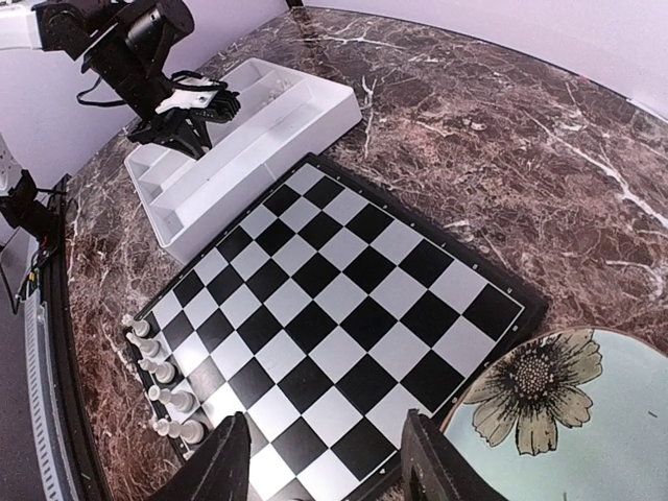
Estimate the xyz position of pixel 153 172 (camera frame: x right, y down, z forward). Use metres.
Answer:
(-0.243, -0.112, 0.464)

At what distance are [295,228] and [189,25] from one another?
9.89 inches

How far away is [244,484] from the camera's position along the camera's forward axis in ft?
0.272

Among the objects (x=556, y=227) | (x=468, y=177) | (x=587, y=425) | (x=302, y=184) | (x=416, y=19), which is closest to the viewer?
(x=587, y=425)

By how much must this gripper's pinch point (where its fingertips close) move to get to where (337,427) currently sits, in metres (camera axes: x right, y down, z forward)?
(0.008, 0.066, 0.127)

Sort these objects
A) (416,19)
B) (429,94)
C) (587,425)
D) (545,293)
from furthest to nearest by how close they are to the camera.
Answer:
1. (416,19)
2. (429,94)
3. (545,293)
4. (587,425)

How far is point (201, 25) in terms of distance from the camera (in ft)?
2.268

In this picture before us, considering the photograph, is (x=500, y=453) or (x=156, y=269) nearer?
(x=500, y=453)

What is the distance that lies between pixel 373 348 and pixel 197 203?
29.1 cm

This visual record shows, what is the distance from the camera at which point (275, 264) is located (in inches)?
12.28

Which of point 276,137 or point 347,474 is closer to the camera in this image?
point 347,474

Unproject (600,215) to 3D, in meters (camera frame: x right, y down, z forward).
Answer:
(0.237, -0.031, 0.243)

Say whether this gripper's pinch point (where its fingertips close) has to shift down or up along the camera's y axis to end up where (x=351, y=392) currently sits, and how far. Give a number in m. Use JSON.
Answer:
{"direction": "down", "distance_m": 0.044}

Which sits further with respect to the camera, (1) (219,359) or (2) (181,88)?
(2) (181,88)

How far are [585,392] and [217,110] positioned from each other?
410 mm

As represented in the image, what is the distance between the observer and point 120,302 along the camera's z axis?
1.266 feet

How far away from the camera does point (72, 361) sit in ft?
1.194

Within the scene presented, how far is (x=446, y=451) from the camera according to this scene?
2.81 inches

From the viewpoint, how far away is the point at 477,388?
0.198 m

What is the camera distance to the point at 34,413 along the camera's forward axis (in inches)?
13.32

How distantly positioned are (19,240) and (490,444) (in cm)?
95.7

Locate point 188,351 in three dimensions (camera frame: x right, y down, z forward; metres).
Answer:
(-0.121, 0.088, 0.294)

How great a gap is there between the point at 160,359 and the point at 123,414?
0.083 m

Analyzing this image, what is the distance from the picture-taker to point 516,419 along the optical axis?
0.189 meters

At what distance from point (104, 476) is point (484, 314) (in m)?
0.384

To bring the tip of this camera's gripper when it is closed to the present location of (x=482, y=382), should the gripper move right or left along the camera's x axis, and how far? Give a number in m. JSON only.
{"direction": "right", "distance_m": 0.098}

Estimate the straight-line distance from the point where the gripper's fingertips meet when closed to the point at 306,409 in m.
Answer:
0.153
